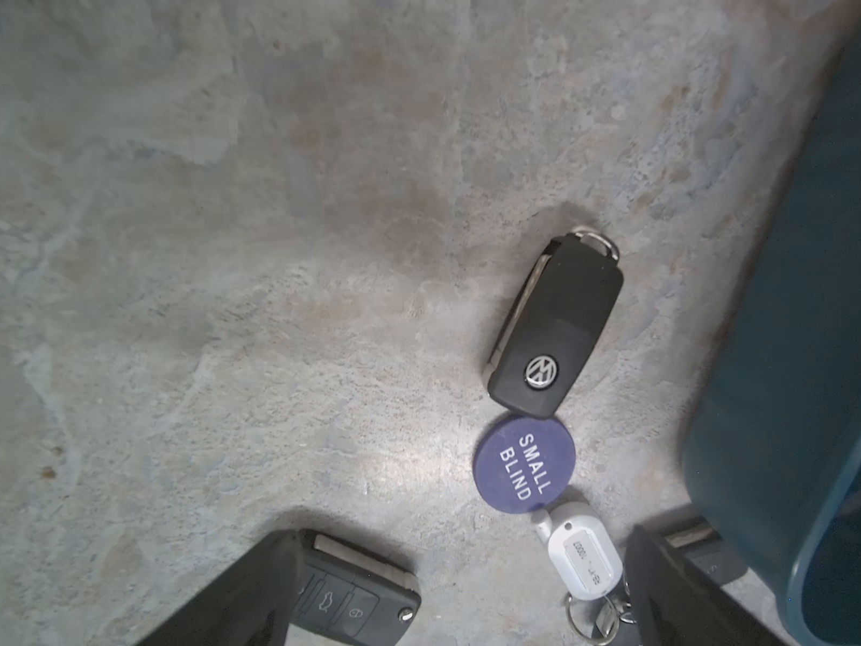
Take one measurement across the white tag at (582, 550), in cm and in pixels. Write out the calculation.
Physical size ≈ 2.9 cm
Edges: (554, 565), (609, 537)
Size in the image = √((609 − 554)² + (565 − 537)²) = 62 px
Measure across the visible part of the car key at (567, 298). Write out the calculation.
Physical size ≈ 7.1 cm
Edges: (509, 409), (601, 234)
Size in the image = √((601 − 509)² + (409 − 234)²) = 198 px
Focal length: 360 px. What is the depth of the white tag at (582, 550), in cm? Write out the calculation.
Distance from the camera = focal length × physical size ÷ size in the image = 360 × 2.9 ÷ 62 = 16.8 cm
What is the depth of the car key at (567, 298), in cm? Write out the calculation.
Distance from the camera = focal length × physical size ÷ size in the image = 360 × 7.1 ÷ 198 = 12.9 cm
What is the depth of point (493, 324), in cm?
14.1
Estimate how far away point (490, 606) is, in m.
0.18
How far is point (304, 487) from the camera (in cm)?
14.5
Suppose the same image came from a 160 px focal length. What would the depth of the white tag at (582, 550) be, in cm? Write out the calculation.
Distance from the camera = focal length × physical size ÷ size in the image = 160 × 2.9 ÷ 62 = 7.5 cm
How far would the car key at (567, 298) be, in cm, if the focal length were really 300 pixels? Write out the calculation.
Distance from the camera = focal length × physical size ÷ size in the image = 300 × 7.1 ÷ 198 = 10.8 cm
